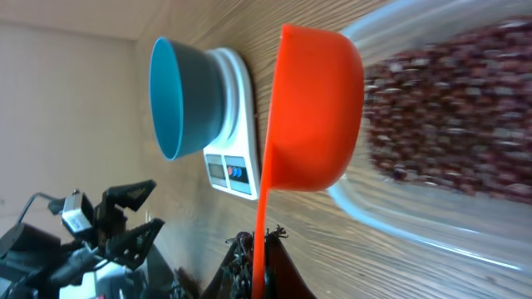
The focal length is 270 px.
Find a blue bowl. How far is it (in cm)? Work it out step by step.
Pixel: (185, 82)
Edges: (179, 43), (193, 151)
Size in pixels = sqrt((193 - 179)^2 + (151 - 43)^2) = 109 px
Physical size ≈ 13.5 cm
Distance from the camera = focal length * physical size / size in pixels = 270 * 13.5 / 109 = 33.4 cm
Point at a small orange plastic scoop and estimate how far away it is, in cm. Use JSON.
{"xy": [318, 78], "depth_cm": 9.8}
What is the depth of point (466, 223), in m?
0.173
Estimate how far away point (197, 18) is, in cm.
51.6
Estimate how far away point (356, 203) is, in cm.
24.6
